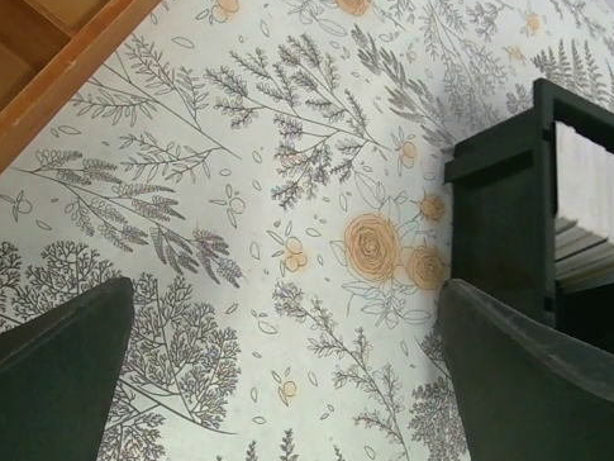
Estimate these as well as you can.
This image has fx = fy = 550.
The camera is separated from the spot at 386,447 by 29.3 centimetres.
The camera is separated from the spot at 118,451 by 22.5 centimetres.
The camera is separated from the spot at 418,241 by 33.2 centimetres.
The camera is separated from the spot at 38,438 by 9.5 centimetres.
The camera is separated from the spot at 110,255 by 23.8 centimetres.
